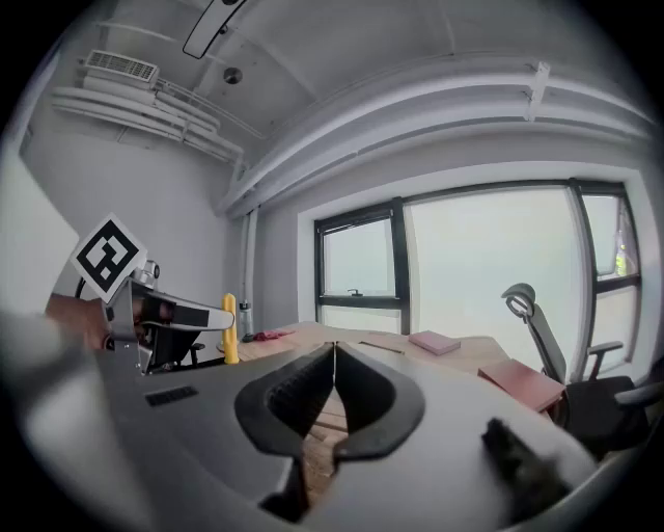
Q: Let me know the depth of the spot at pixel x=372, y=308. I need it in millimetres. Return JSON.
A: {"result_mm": 1375}
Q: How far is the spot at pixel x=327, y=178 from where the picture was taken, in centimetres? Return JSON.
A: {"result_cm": 136.2}
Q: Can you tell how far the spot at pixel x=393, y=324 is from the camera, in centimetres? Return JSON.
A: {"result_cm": 128.4}
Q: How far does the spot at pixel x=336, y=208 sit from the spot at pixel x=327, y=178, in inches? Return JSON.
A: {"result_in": 11.9}
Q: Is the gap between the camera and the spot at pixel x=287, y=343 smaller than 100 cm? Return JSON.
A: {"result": true}
